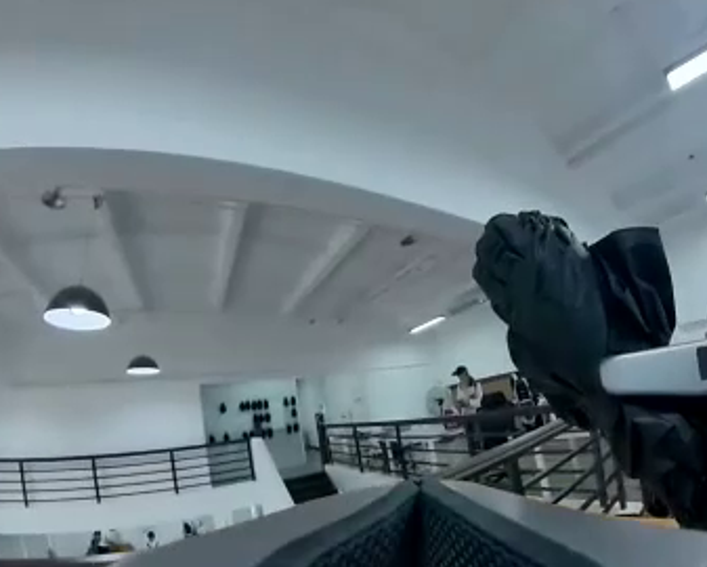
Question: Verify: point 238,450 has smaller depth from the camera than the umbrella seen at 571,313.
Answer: No.

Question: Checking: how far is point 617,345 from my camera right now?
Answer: The camera is 0.16 m from point 617,345.

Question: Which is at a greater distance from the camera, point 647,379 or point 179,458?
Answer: Point 179,458, I'd say.

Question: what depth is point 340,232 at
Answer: 4.35 m.

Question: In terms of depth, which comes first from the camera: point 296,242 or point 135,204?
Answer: It's point 135,204.

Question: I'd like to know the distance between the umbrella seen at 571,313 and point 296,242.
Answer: ~4.49 m

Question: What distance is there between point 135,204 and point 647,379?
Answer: I'd say 4.12 m.

